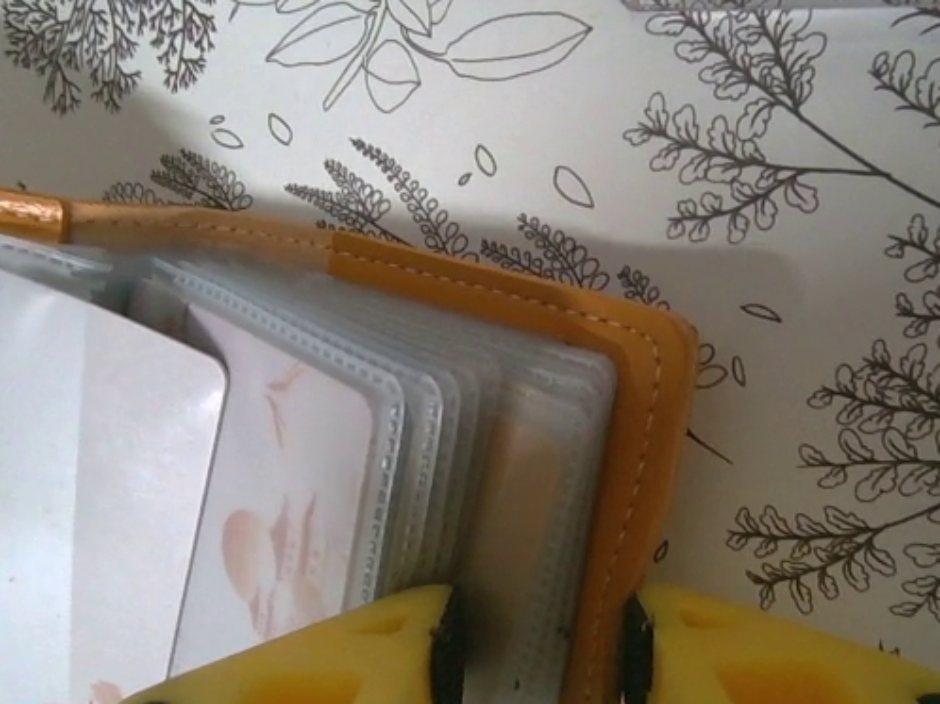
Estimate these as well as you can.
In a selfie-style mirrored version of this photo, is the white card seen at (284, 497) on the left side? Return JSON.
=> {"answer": "no"}
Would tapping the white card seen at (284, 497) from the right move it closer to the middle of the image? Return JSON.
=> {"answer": "no"}
